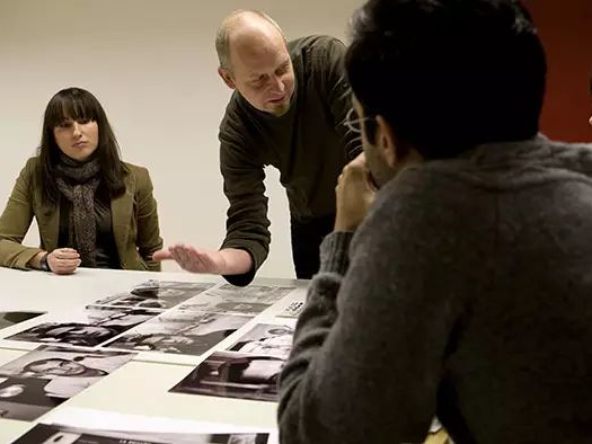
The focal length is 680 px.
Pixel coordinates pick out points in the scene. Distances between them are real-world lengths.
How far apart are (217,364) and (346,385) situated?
0.64m

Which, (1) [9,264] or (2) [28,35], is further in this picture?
(2) [28,35]

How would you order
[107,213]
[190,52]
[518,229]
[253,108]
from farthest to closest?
[190,52] > [107,213] > [253,108] > [518,229]

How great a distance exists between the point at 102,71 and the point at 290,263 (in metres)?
1.33

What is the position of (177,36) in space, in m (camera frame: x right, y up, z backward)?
(-0.56, 0.88, -3.22)

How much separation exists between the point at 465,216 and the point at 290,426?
10.9 inches

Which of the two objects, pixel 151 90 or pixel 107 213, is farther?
pixel 151 90

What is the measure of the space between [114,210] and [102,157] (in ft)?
0.64

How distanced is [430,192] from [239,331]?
0.87m

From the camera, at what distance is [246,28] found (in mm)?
1610

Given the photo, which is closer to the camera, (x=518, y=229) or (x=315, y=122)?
(x=518, y=229)

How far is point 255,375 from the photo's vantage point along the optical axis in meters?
1.16

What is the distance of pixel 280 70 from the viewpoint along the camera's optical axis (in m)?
1.66

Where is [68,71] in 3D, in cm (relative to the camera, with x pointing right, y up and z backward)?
(-115, 76, -344)

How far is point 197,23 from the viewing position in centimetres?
318

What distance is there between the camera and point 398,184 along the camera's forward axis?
1.99 feet

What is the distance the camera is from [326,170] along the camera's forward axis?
1.89m

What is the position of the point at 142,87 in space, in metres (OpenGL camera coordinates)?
(-0.75, 0.66, -3.32)

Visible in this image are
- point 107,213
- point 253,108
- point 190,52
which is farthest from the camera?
point 190,52

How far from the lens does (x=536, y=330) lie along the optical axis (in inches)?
22.9

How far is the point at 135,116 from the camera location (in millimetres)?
3365

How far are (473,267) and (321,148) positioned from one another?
4.24ft

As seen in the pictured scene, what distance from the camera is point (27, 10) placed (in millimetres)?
3437
